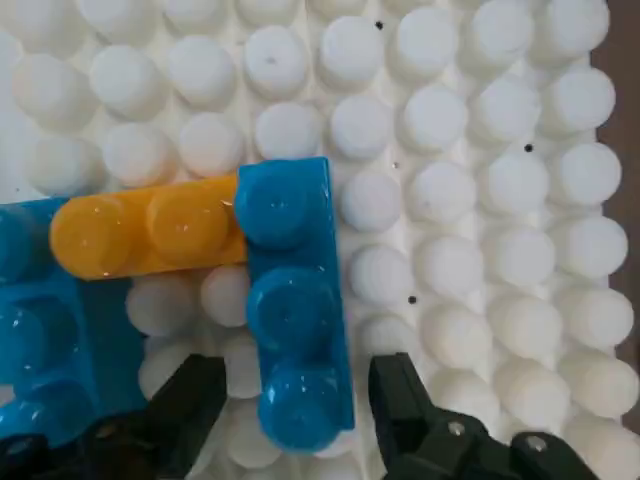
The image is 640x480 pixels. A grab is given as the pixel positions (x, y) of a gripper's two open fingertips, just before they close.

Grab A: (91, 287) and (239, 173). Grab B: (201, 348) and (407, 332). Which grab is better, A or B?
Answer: B

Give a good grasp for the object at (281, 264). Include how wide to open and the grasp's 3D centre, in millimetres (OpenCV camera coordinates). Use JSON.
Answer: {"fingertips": [[207, 317], [393, 311]], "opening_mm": 69, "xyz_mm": [-8, 26, 144]}

